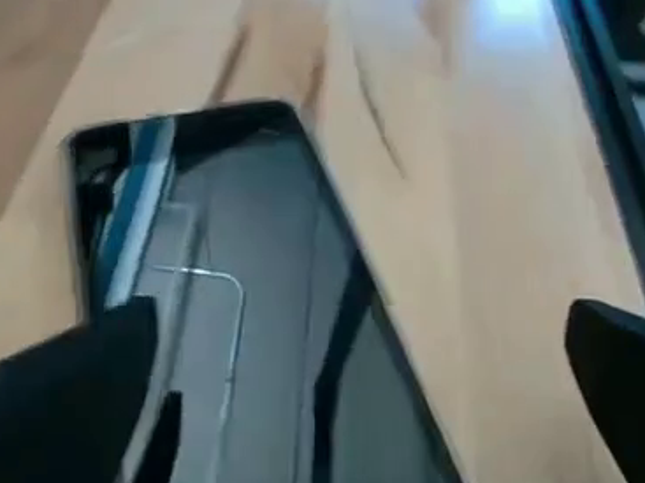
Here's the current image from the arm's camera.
the spot at (570, 225) z-depth - 182 millimeters.
the spot at (519, 83) depth - 225 millimeters.
the spot at (542, 311) depth - 162 millimeters.
farther object (the spot at (484, 14) | the spot at (355, 274)) - The spot at (484, 14).
the spot at (210, 125) depth - 190 millimeters.
lens-to-spot at (67, 157) distance - 176 millimeters.
line length the spot at (355, 274) to the spot at (484, 14) - 156 millimeters.
